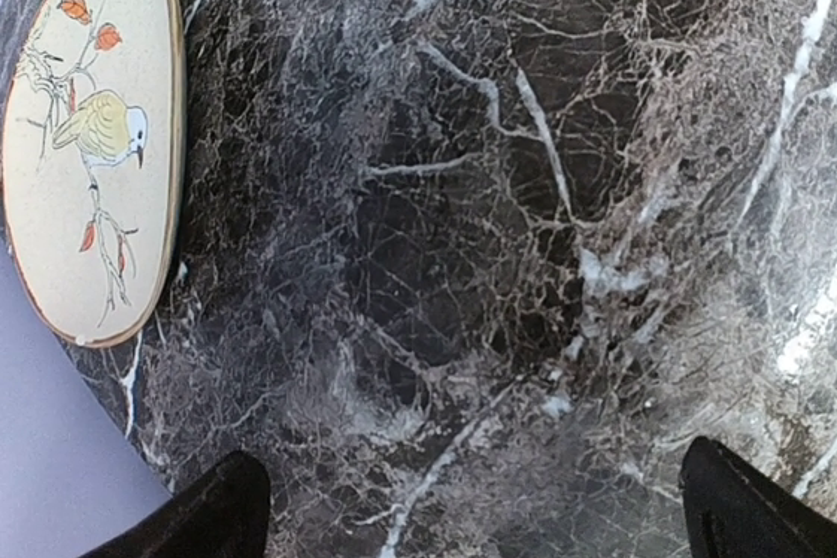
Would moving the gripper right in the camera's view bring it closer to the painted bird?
No
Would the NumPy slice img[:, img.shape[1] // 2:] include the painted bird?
No
